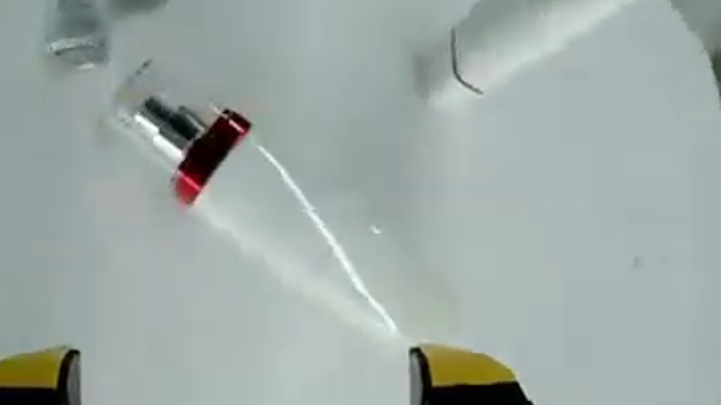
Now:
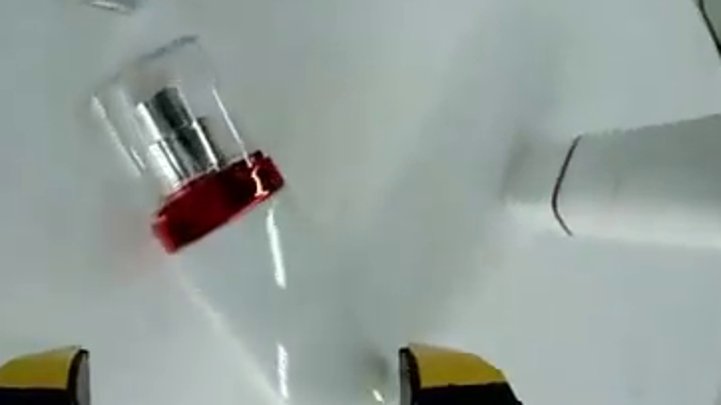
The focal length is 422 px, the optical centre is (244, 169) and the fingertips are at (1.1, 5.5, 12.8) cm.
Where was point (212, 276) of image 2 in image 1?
[230, 204]
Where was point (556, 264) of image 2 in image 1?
[489, 123]
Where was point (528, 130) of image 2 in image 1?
[422, 43]
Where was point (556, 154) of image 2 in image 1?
[446, 44]
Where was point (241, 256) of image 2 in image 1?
[248, 179]
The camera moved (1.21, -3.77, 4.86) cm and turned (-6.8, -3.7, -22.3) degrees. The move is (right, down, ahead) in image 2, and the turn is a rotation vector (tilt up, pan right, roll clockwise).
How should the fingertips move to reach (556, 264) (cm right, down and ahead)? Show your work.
Match in image 1: (489, 123)
Lens distortion: too large to triangulate
Depth ≈ 17.7 cm
Right of the camera ≈ 16.8 cm
Down from the camera ≈ 5.1 cm
Offset = (right, down, depth) - fingertips = (16.8, 5.1, 17.7) - (1.1, 5.5, 12.8) = (15.7, -0.4, 4.9) cm
Would closing now pinch that exact spot? no
